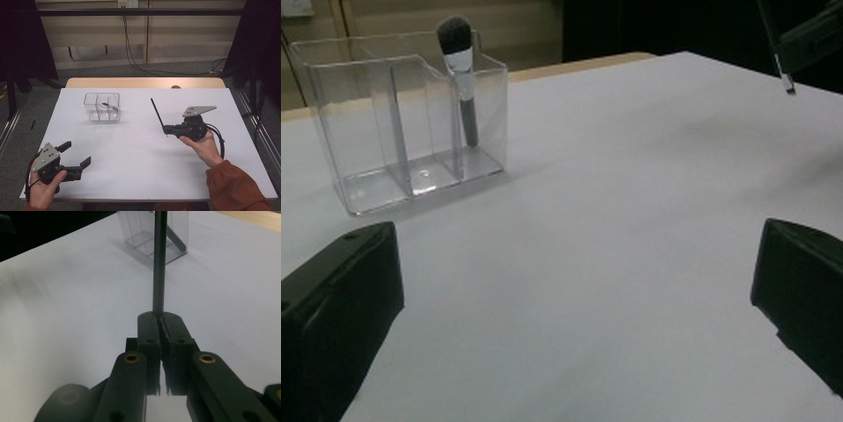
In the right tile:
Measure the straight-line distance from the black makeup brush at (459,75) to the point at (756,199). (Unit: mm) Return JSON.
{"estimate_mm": 248}

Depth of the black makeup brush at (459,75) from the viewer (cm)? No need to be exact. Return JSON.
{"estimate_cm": 25}

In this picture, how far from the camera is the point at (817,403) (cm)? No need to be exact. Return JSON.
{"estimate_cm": 18}

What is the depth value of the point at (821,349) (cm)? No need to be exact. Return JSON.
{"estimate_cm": 8}

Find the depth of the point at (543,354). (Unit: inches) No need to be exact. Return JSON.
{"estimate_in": 7}

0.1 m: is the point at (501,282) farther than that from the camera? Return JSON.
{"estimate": true}

